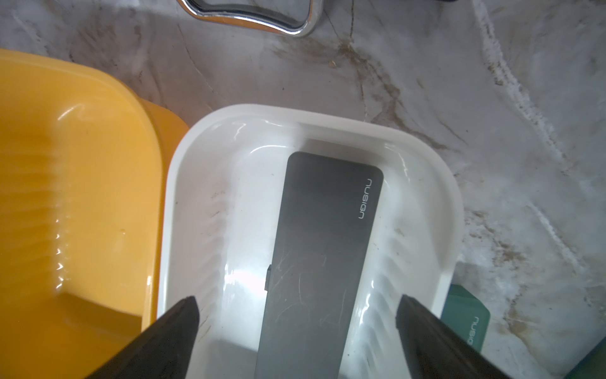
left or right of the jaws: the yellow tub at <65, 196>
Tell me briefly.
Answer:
The yellow tub at <65, 196>? left.
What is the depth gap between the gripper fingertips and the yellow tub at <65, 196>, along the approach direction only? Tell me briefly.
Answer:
11.1 centimetres forward.
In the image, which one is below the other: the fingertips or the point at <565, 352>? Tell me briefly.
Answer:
In the image, the point at <565, 352> is below the fingertips.
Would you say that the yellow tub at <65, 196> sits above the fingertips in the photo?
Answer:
Yes.
